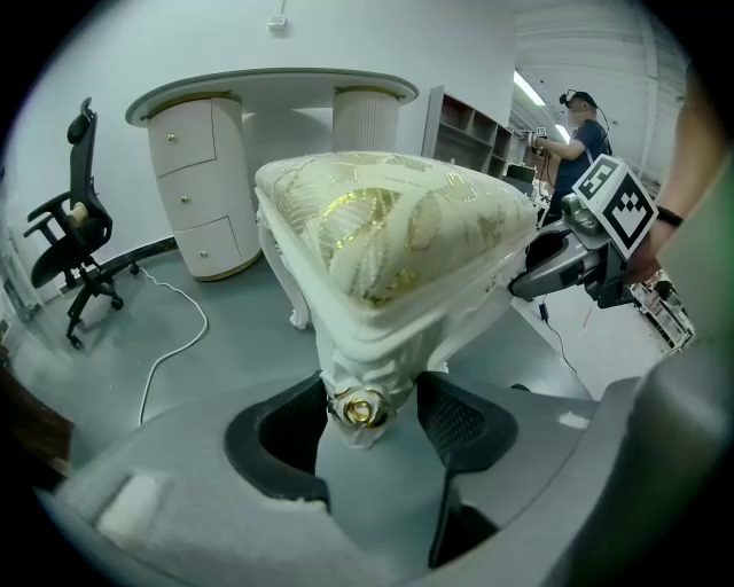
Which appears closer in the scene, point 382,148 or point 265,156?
point 382,148

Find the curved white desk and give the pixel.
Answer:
[275,85]

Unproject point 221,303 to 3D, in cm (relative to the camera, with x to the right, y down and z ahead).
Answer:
(-55.8, 4.6, 54.0)

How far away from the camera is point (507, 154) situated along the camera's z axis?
1096mm

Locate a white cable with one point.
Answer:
(177, 351)

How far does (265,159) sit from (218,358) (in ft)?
3.460

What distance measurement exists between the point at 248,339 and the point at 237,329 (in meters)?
0.063

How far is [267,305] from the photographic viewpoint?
0.555 meters

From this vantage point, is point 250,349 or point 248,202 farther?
point 248,202

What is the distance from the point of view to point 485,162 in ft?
3.671

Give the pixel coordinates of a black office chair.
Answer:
[76, 247]

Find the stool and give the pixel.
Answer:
[390,229]

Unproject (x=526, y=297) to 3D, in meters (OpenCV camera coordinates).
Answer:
(0.182, 0.007, 0.160)

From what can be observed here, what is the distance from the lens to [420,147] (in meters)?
1.028

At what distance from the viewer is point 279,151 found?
78.2 centimetres

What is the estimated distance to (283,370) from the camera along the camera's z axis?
1.304ft

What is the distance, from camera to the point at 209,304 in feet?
1.729

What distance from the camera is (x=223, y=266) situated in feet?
2.051

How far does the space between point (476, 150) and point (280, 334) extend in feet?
6.266

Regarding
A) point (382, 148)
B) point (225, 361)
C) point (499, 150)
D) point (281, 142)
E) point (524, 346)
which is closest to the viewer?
point (225, 361)

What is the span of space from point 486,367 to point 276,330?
0.630m

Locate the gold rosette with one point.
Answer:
(357, 409)
